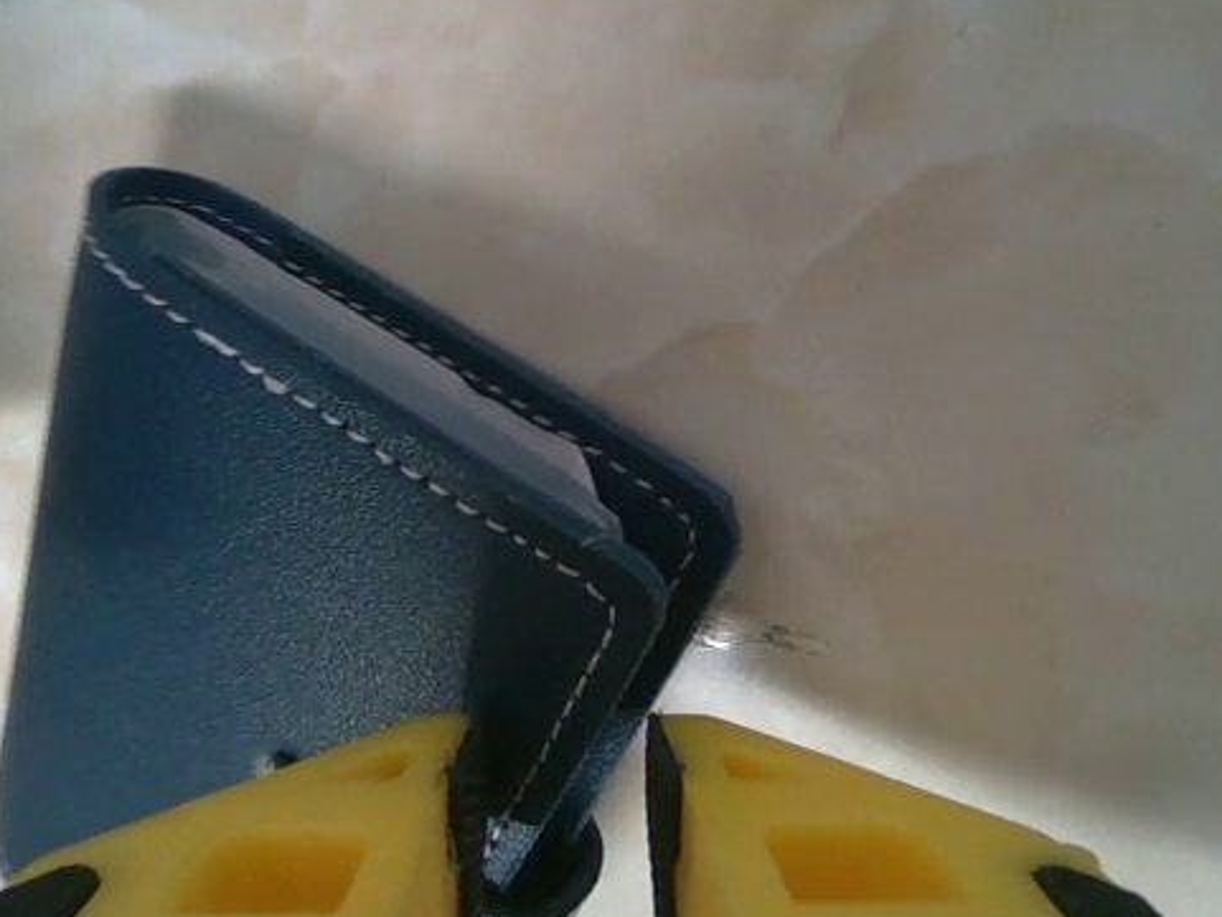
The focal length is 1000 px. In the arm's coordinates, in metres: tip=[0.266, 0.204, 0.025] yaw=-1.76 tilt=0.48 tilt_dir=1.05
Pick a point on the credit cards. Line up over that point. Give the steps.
Credit cards: at (384, 354)
Going straight down, the gripper lands at: (568, 761)
Offset right in the picture: about -0.021 m
Offset up in the picture: about 0.037 m
Picture right, in the arm's axes = (cos(yaw), sin(yaw)) = (cos(-1.76), sin(-1.76)) = (-0.188, -0.982)
Picture up, in the arm's axes = (-sin(yaw), cos(yaw)) = (0.982, -0.188)
Move = offset right * picture right + offset up * picture up = -0.021 * (-0.188, -0.982) + 0.037 * (0.982, -0.188) = (0.040, 0.014) m
Target = tip + move = (0.266, 0.204) + (0.040, 0.014) = (0.306, 0.218) m
Length of the move = sqrt(0.040^2 + 0.014^2) = 0.042 m
Lined up already (within 0.02 m)? 0.042 >= 0.02, so no
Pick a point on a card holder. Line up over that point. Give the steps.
Card holder: at (257, 577)
Going straight down, the gripper lands at: (568, 761)
Offset right in the picture: about -0.031 m
Offset up in the picture: about 0.015 m
Picture right, in the arm's axes = (cos(yaw), sin(yaw)) = (cos(-1.76), sin(-1.76)) = (-0.188, -0.982)
Picture up, in the arm's axes = (-sin(yaw), cos(yaw)) = (0.982, -0.188)
Move = offset right * picture right + offset up * picture up = -0.031 * (-0.188, -0.982) + 0.015 * (0.982, -0.188) = (0.021, 0.028) m
Target = tip + move = (0.266, 0.204) + (0.021, 0.028) = (0.287, 0.232) m
Length of the move = sqrt(0.021^2 + 0.028^2) = 0.035 m
Lined up already (within 0.02 m)? 0.035 >= 0.02, so no
